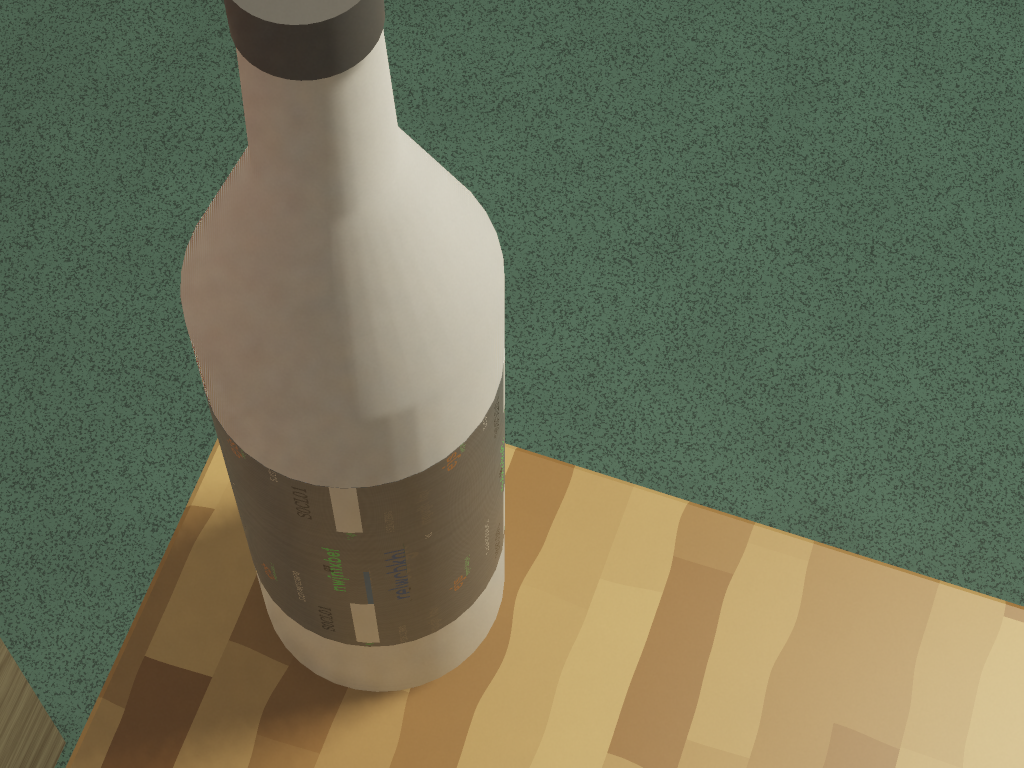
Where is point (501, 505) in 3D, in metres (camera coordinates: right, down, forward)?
(-0.003, 0.034, 0.574)

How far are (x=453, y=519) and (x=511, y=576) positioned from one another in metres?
0.115

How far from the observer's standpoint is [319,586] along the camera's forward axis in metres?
0.554

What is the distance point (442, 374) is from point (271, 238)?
0.178 feet

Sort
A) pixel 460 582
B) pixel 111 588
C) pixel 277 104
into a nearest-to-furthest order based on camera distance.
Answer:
pixel 277 104
pixel 460 582
pixel 111 588

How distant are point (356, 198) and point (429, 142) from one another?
1.107 m

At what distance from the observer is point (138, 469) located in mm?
1395

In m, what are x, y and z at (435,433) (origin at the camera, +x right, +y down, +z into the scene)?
(-0.018, 0.012, 0.481)

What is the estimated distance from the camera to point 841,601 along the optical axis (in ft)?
2.098

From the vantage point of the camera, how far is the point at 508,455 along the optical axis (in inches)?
26.09

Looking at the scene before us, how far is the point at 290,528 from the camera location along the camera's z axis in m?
0.524

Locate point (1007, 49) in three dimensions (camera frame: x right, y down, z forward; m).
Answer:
(0.379, -0.256, 1.561)

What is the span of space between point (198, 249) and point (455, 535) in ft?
0.389

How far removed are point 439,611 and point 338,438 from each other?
0.410 feet

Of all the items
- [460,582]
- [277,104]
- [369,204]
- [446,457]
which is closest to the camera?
[277,104]

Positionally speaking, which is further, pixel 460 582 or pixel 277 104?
pixel 460 582

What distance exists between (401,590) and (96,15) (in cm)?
111.2

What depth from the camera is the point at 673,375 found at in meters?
1.430

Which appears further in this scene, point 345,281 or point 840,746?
point 840,746

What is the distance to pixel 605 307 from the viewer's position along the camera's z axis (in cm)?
145.5

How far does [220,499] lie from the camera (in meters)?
0.655

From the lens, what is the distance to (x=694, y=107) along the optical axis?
5.036 ft
